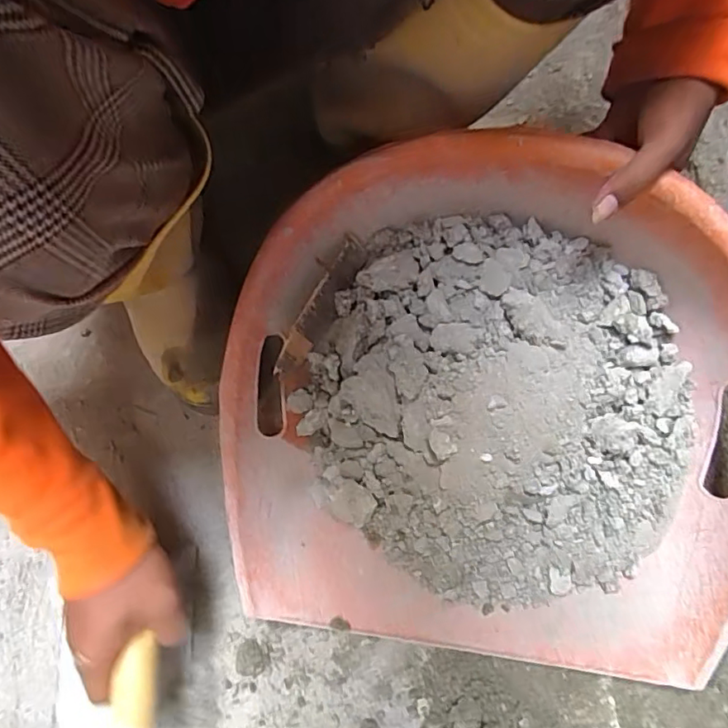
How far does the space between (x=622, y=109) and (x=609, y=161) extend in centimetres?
5.8

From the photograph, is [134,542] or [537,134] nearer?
[134,542]

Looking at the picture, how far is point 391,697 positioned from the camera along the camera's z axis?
407mm

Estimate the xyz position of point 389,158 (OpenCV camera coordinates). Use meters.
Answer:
(0.021, -0.159, 0.422)

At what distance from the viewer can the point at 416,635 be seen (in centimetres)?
41.0

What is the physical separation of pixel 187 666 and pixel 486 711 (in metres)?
0.250

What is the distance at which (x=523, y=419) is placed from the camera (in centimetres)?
41.5

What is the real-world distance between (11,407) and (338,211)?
0.278 metres

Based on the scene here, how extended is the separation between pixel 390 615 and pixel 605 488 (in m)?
0.208

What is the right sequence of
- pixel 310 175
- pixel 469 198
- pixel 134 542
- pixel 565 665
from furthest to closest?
1. pixel 310 175
2. pixel 469 198
3. pixel 565 665
4. pixel 134 542

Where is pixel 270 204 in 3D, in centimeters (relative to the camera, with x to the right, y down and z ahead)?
(-9.4, -16.1, 55.2)

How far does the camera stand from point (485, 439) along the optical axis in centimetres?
41.4

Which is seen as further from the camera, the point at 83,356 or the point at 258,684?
the point at 83,356

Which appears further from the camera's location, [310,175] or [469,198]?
[310,175]

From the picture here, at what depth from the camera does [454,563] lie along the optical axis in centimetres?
42.6

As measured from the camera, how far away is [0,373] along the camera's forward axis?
34.7 cm

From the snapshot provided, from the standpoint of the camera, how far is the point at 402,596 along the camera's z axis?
424mm

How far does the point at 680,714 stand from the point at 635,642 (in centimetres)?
7.1

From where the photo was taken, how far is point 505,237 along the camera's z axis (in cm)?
46.3

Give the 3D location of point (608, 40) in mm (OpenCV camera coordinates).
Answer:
(296, -386, 655)

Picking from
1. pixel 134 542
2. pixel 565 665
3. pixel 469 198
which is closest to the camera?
pixel 134 542

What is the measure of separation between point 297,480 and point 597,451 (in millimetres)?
259

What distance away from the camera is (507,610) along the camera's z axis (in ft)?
1.363
